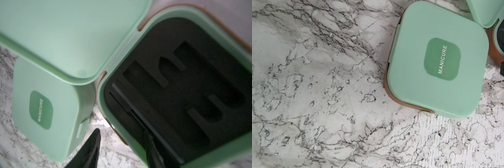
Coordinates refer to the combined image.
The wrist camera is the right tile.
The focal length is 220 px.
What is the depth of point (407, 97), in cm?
21.8
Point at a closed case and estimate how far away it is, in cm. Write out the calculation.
Position in the image: (436, 63)
Endpoints: (426, 108), (452, 12)
Size in the image = sqrt((452 - 426)**2 + (108 - 12)**2) = 99 px
Physical size ~ 10.2 cm
Depth = focal length * physical size / size in the image = 220 * 10.2 / 99 = 22.7 cm
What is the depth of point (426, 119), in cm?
24.9
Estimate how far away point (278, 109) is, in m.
0.212
